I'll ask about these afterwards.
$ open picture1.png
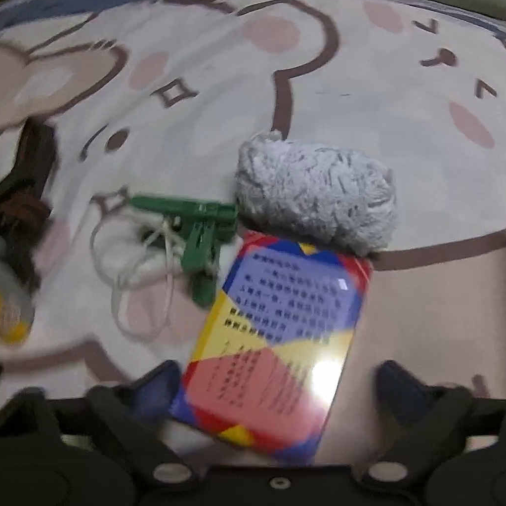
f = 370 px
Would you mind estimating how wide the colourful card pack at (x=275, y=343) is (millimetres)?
~57 mm
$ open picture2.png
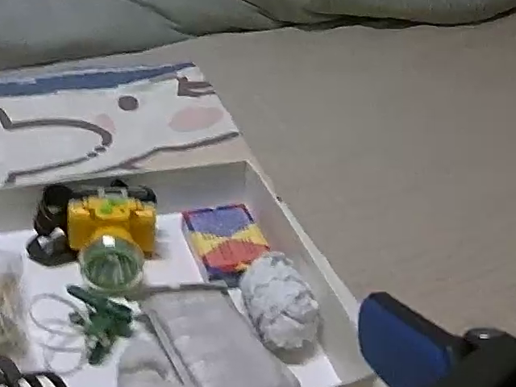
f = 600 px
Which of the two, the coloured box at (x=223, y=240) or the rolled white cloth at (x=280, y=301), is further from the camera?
the coloured box
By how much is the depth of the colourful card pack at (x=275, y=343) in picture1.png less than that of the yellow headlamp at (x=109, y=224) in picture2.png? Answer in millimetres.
332 mm
